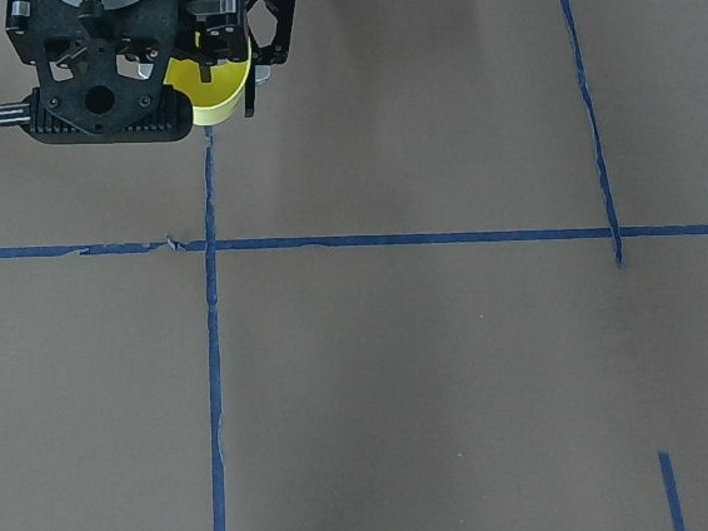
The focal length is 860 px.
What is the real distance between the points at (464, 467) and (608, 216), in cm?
29.1
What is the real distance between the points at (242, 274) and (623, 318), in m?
0.365
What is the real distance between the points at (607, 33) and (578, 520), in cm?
50.7
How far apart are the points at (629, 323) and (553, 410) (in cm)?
11.6
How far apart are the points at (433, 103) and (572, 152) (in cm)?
15.0
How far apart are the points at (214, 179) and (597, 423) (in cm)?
42.1
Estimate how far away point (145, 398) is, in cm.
77.6
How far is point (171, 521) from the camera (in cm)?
73.2
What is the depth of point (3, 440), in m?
0.758
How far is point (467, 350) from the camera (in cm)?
80.7
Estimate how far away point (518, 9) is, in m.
0.963
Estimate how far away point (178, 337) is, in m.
0.801
